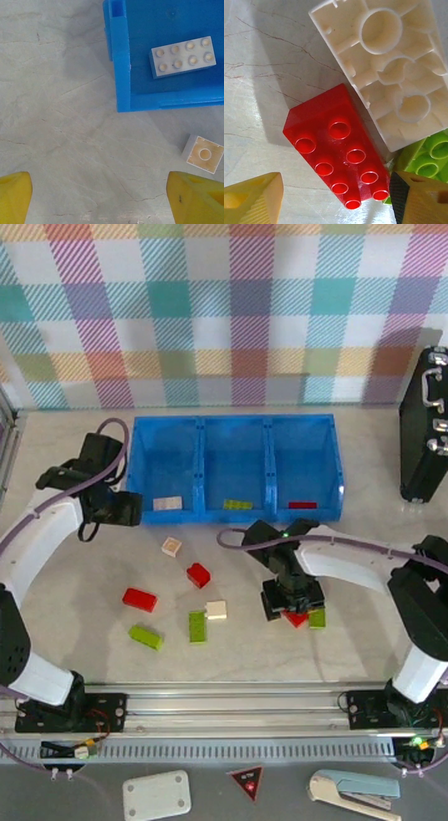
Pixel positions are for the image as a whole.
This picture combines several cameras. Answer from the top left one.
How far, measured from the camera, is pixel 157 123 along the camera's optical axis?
0.742 feet

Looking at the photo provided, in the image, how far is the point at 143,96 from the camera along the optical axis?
17.1cm

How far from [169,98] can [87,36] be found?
129mm

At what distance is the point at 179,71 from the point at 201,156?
0.10m

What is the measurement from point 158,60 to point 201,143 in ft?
0.34

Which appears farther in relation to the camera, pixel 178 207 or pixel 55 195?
pixel 55 195

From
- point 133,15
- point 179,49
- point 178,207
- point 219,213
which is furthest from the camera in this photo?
point 133,15

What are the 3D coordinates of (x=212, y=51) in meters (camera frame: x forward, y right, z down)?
(0.202, 0.106, -0.065)

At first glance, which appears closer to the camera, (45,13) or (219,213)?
(219,213)

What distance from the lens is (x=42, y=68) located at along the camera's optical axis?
0.23 m

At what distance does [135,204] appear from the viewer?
8.89 inches

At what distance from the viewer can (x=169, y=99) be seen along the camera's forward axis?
0.560 ft

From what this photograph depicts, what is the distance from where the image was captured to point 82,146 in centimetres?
22.7

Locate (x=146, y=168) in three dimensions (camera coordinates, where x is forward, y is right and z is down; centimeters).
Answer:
(22.6, 4.1, 6.9)

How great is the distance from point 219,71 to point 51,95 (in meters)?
0.20

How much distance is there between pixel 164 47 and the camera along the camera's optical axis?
8.01 inches

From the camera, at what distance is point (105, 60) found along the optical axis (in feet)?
0.74

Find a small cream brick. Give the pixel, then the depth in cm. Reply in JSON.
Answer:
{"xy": [203, 154], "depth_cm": 20.5}
